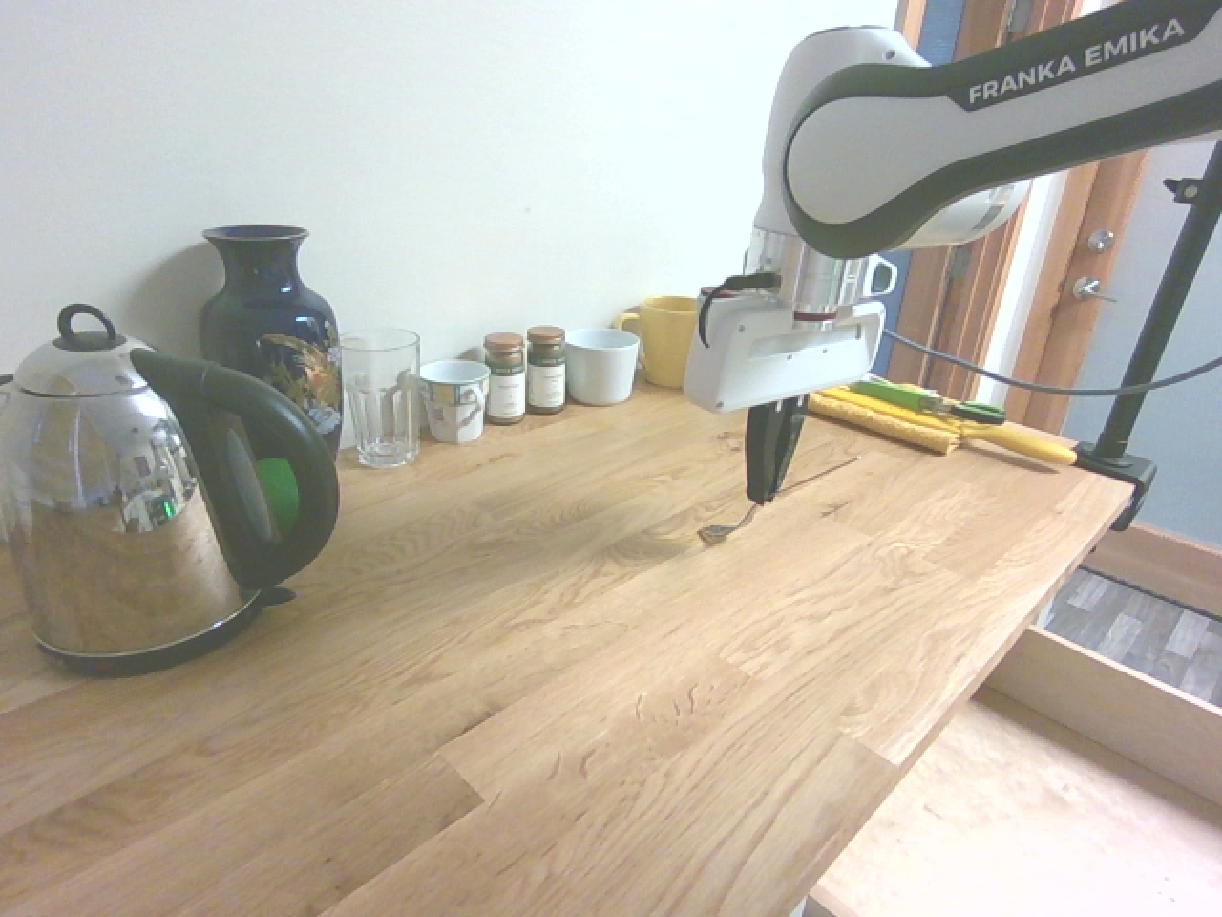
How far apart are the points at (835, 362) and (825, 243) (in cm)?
19.6
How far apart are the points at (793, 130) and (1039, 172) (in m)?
0.129
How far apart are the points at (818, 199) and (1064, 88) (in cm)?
11.9
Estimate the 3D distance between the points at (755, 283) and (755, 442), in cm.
14.3
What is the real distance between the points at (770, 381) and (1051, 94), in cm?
26.4
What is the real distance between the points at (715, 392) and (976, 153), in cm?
22.5
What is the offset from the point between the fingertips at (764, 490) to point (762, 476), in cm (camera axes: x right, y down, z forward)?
-0.5, -1.2, -1.8
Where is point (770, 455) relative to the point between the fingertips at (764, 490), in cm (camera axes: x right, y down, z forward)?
-0.2, -3.0, -3.3
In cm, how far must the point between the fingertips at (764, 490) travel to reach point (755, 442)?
5.1
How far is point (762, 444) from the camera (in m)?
0.614
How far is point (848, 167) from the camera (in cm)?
39.0
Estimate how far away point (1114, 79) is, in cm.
32.0
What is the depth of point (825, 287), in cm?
53.1
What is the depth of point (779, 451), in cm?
62.0
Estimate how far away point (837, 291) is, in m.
0.535
